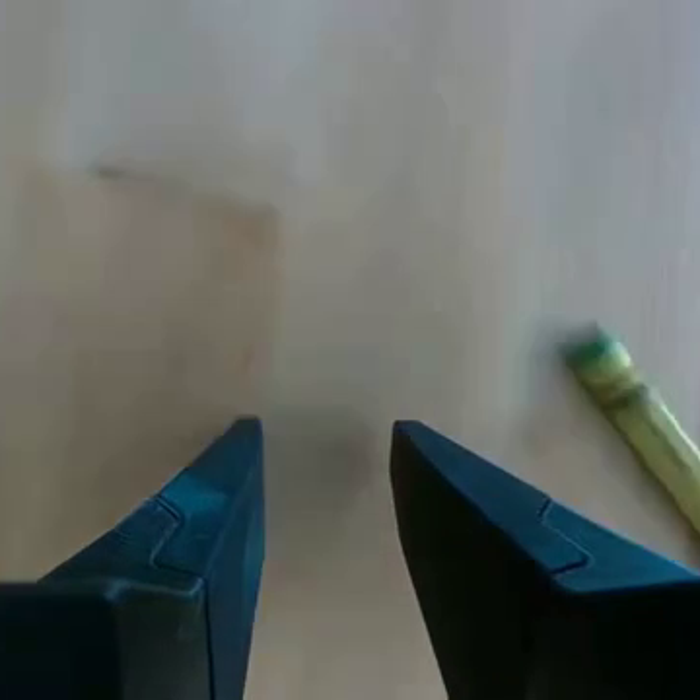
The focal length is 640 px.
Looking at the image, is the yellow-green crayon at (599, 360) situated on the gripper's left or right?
Pretty sure it's right.
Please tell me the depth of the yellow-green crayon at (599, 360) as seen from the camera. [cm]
Depth: 11.8 centimetres.
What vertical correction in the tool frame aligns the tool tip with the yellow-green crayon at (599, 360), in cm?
It's 1.2 centimetres up.
